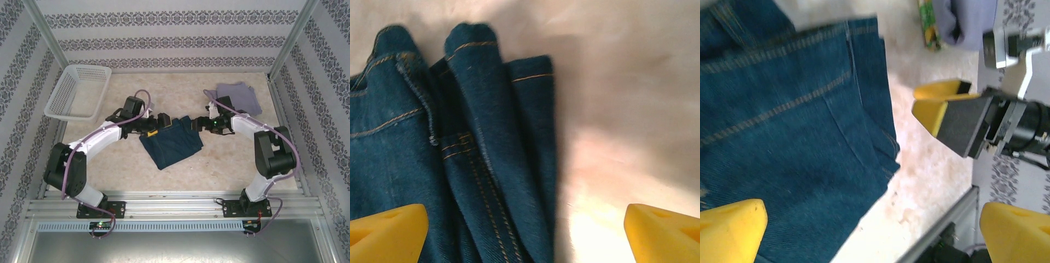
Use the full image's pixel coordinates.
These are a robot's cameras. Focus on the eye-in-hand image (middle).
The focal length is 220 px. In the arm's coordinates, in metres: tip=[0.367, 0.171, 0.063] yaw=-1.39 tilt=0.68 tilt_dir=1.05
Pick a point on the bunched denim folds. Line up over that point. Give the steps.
Bunched denim folds: pixel (459, 154)
Where the gripper would land: (568, 187)
Offset right in the image ≈ -0.070 m
Offset up in the image ≈ 0.020 m
Image right, in the arm's axes = (cos(yaw), sin(yaw)) = (cos(-1.39), sin(-1.39)) = (0.180, -0.984)
Image up, in the arm's axes = (-sin(yaw), cos(yaw)) = (0.984, 0.180)
Move = offset right × image right + offset up × image up = -0.070 × (0.180, -0.984) + 0.020 × (0.984, 0.180) = (0.007, 0.072) m
Goal = tip + move = (0.367, 0.171) + (0.007, 0.072) = (0.374, 0.243) m
Length of the move = √(0.007² + 0.072²) = 0.072 m
Lined up already (within 0.02 m)? 0.072 ≥ 0.02, so no
